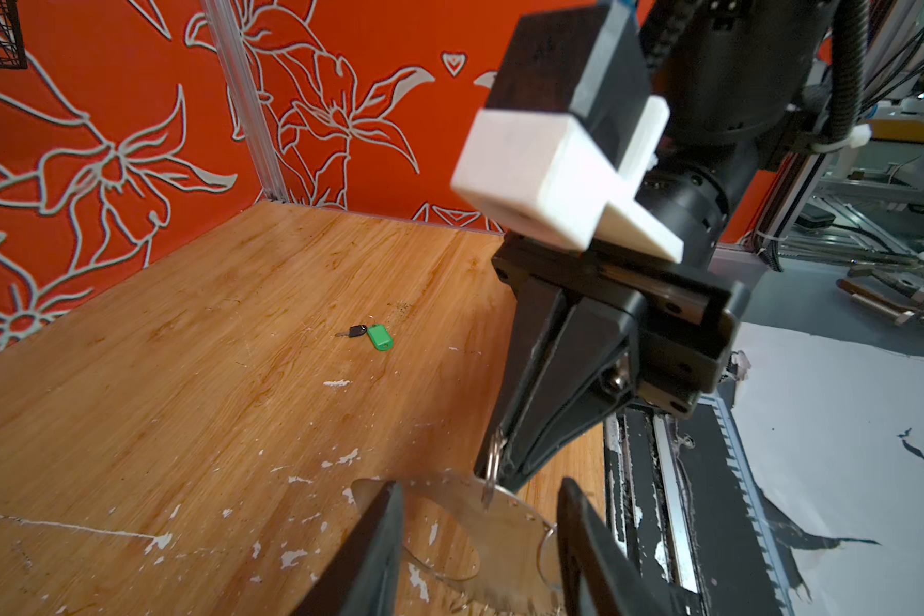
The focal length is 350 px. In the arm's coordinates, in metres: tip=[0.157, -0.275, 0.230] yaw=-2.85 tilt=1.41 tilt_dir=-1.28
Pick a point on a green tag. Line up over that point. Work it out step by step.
Green tag: pixel (378, 335)
Where the gripper would land: below the picture
Offset right in the picture ≈ -0.127 m
Offset up in the picture ≈ 0.294 m
Picture right, in the arm's axes = (cos(yaw), sin(yaw)) = (cos(-2.85), sin(-2.85)) = (-0.958, -0.287)
Picture up, in the arm's axes = (-sin(yaw), cos(yaw)) = (0.287, -0.958)
Move = offset right × picture right + offset up × picture up = -0.127 × (-0.958, -0.287) + 0.294 × (0.287, -0.958) = (0.206, -0.245) m
Target = tip + move = (0.157, -0.275) + (0.206, -0.245) = (0.363, -0.520) m
Length of the move = √(0.206² + (-0.245)²) = 0.320 m
Lined up to begin with (within 0.02 m)? 0.320 ≥ 0.02, so no
